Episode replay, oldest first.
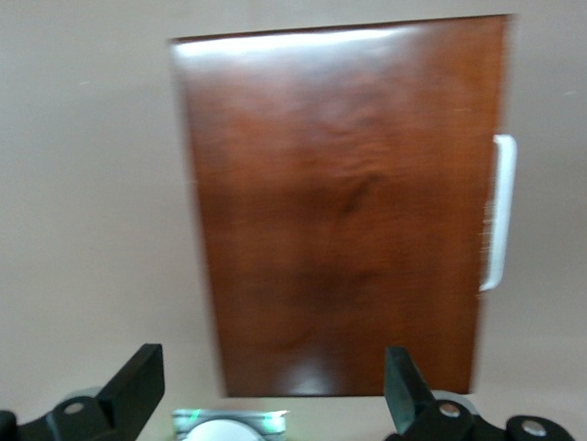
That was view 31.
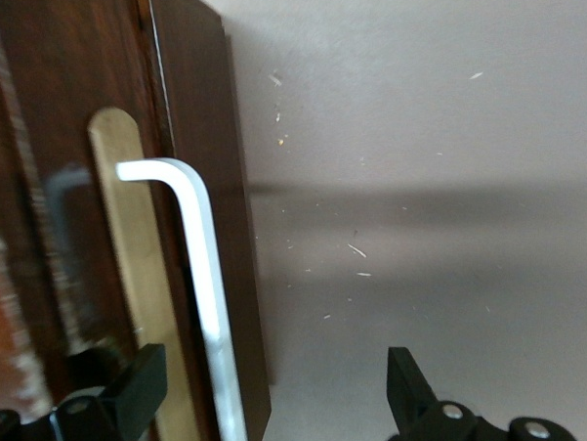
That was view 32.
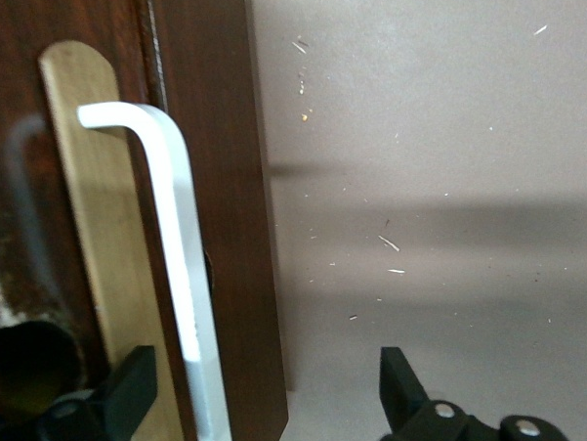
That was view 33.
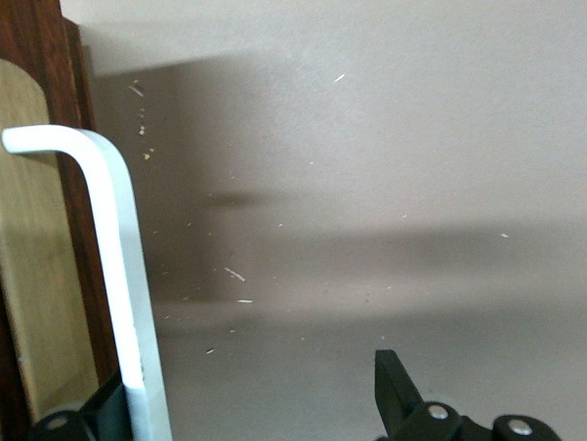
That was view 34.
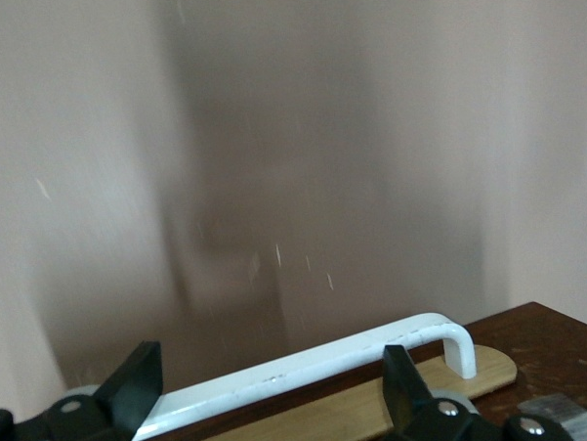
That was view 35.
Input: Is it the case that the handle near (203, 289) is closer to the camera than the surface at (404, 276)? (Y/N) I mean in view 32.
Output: Y.
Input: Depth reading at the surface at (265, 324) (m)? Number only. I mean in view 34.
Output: 0.274
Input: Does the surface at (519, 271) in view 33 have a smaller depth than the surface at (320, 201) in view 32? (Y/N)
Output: Y.
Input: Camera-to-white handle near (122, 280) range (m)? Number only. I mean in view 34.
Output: 0.115
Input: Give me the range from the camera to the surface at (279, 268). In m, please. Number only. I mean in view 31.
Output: 0.346
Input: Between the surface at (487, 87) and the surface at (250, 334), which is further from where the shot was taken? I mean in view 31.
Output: surface at (250, 334)
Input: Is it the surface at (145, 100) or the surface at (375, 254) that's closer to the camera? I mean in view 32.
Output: surface at (145, 100)
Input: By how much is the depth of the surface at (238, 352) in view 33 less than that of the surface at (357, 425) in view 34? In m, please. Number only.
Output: 0.054
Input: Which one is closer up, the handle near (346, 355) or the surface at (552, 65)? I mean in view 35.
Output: handle near (346, 355)
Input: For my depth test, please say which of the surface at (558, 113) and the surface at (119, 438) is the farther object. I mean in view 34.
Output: surface at (558, 113)
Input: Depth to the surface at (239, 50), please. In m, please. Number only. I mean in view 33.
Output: 0.237
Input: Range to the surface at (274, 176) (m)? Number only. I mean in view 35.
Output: 0.284
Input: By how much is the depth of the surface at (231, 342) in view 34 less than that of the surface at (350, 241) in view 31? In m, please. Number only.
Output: 0.053
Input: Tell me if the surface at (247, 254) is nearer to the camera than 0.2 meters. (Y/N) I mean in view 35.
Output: N.
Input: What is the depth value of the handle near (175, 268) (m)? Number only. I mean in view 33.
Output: 0.131
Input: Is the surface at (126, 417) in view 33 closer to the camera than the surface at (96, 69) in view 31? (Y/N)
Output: Y.
